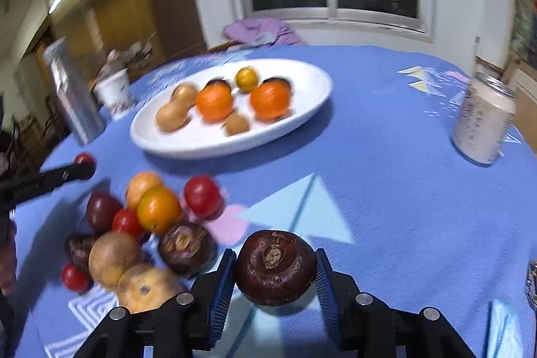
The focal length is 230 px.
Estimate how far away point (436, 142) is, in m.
0.215
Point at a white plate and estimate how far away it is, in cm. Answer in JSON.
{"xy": [174, 147], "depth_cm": 18.7}
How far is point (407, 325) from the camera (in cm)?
6.4
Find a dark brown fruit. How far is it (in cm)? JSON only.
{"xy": [275, 268], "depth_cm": 10.5}
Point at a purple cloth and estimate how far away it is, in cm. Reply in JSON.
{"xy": [256, 31], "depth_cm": 92.6}
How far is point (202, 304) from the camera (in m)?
0.075
